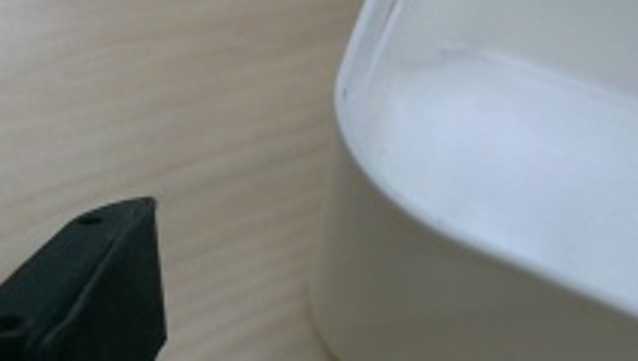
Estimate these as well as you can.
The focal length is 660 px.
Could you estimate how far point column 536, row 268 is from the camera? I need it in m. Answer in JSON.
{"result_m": 0.151}

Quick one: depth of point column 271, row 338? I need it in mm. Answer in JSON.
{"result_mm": 211}

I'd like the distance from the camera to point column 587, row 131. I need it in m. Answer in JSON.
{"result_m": 0.297}

